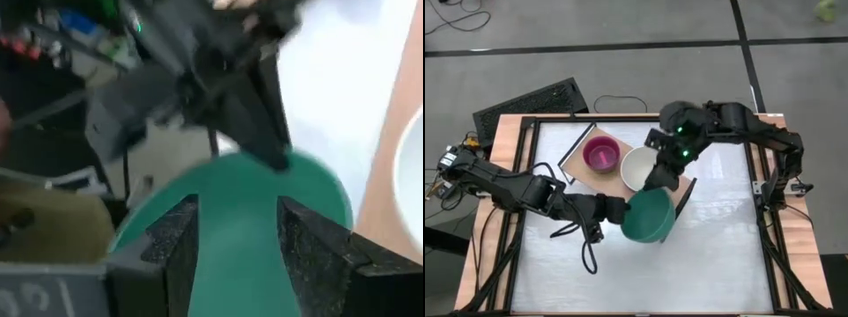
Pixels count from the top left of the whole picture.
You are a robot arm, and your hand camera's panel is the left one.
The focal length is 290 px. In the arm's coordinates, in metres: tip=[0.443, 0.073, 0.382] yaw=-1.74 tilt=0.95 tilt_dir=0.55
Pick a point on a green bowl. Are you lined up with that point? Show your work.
Green bowl: pixel (235, 228)
Spot straight below the gripper: (386, 230)
Error right in the image ~ -0.081 m
Error up in the image ~ -0.001 m
Image right, in the arm's axes = (cos(yaw), sin(yaw)) = (cos(-1.74), sin(-1.74)) = (-0.168, -0.986)
Image up, in the arm's axes = (-sin(yaw), cos(yaw)) = (0.986, -0.168)
Move = error right * image right + error up * image up = -0.081 * (-0.168, -0.986) + (-0.001) * (0.986, -0.168) = (0.013, 0.080) m
Goal = tip + move = (0.443, 0.073) + (0.013, 0.080) = (0.456, 0.153) m
Distance to move = sqrt(0.013**2 + 0.080**2) = 0.081 m
Lined up (within 0.02 m)? 0.081 >= 0.02, so no
